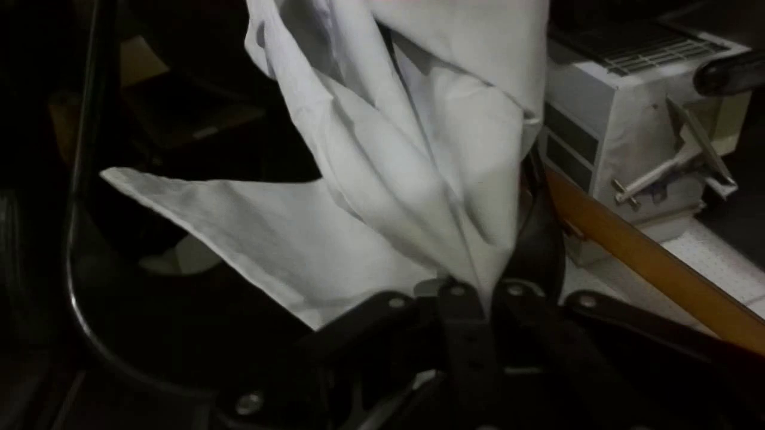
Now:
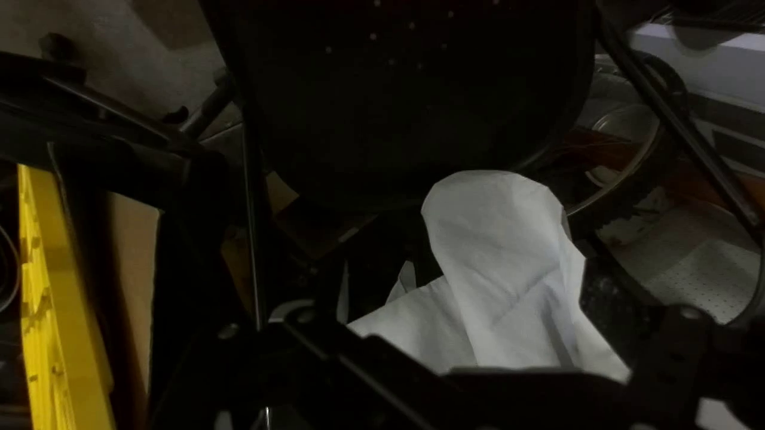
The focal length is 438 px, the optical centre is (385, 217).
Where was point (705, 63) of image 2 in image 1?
[559, 76]
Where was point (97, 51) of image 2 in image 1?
out of view
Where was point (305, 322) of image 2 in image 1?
on the gripper
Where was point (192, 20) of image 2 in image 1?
out of view
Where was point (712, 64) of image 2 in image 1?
[563, 79]
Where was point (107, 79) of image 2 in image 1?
out of view
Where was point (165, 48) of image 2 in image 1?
out of view
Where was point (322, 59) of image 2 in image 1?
out of view
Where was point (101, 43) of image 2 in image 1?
out of view
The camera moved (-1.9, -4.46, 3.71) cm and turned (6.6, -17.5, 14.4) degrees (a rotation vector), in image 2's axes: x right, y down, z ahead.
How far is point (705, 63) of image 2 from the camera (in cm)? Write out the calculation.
Match in image 1: (559, 76)
Lens distortion: small
Corrected for the turn = (559, 76) rotated by (-6.6, 17.5, -14.4) degrees = (685, 49)
Shift in x = 685 − 705 = -20 px
Pixels from centre = 685 − 385 = 300 px
Depth = (focal length × move right − pixels from centre × move ahead) / shift = (438 × (-1.9) − 300 × 3.71) / (-20) = (-832.2 − 1113) / (-20) = -1945.2 / (-20) = 97.3 cm
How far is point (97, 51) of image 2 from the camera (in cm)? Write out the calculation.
Match in image 1: out of view, so can't triangulate
Depth by eye ≈ 109.0 cm
